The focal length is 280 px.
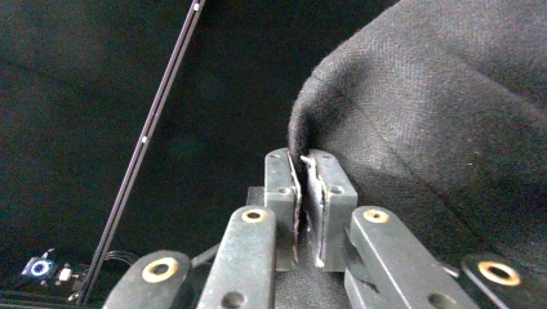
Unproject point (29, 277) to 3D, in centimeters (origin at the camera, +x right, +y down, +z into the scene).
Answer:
(-93.0, 46.8, 106.4)

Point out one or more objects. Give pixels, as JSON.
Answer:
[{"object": "cloth", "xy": [439, 129]}]

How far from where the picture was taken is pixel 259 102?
1.183 meters

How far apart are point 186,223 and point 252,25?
0.890 m

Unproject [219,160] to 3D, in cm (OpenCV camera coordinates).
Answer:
(-22.6, 2.2, 121.1)

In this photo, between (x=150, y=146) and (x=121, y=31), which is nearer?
(x=121, y=31)

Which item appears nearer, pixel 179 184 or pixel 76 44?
pixel 76 44

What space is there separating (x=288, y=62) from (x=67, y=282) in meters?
1.285

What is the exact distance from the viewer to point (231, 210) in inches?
51.16

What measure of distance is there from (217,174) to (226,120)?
0.796 ft

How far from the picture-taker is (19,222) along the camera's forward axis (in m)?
1.061

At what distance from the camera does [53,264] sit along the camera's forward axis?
1115 mm

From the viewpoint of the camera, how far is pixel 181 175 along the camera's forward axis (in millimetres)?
1184

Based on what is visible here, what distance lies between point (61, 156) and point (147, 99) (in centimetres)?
38.1

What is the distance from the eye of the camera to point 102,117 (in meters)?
1.028

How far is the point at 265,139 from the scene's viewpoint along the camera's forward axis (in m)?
1.237

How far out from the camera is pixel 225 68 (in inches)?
43.59

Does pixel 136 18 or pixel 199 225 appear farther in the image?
pixel 199 225
